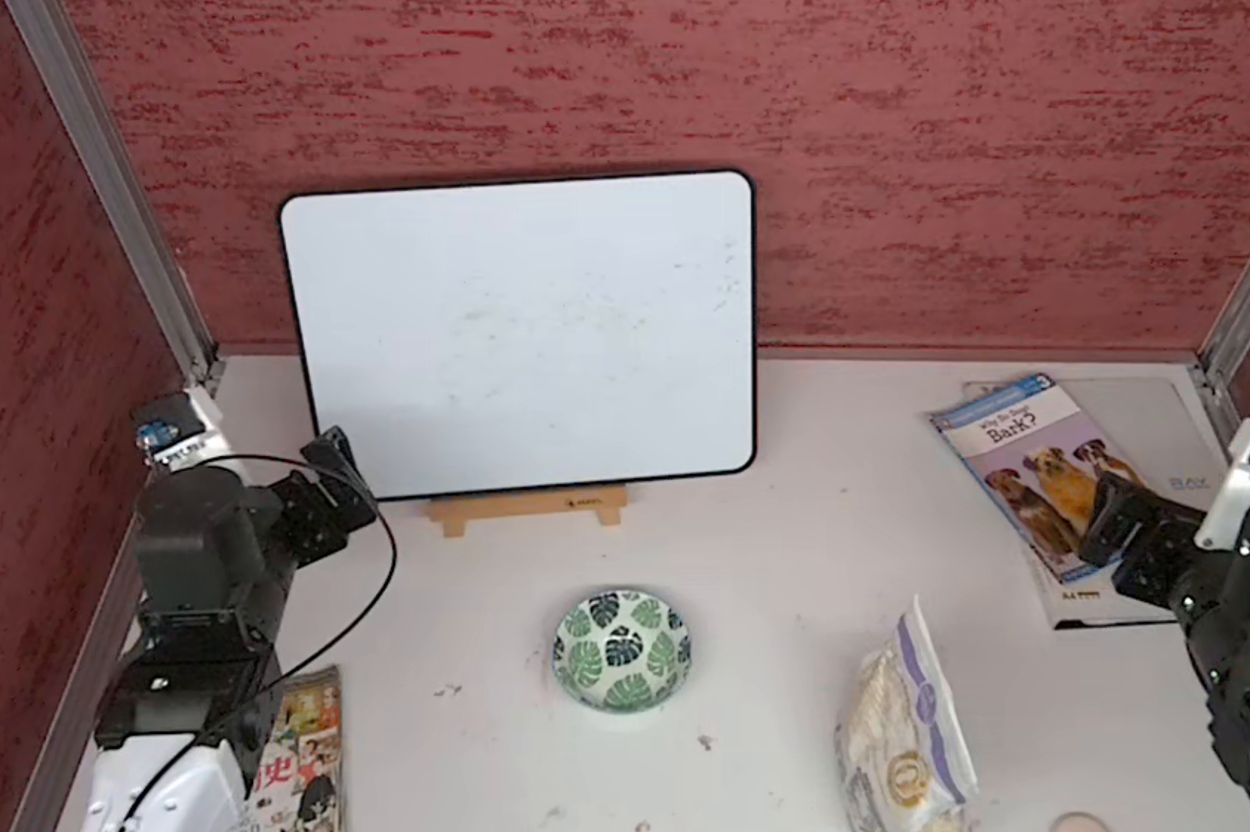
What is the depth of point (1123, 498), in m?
0.715
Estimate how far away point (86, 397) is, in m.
1.051
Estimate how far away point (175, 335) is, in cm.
122.8
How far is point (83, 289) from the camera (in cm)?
104.0
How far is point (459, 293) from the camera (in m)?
0.962
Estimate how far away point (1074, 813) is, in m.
0.897
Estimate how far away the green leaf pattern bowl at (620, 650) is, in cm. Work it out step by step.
True size ~ 11.3 cm
Endpoints: (620, 585), (620, 714)
Apparent size = 714 - 585 = 129 px
Focal length ~ 1070 px
Distance from the camera = focal length * true size / apparent size = 1070 * 11.3 / 129 = 93.7 cm
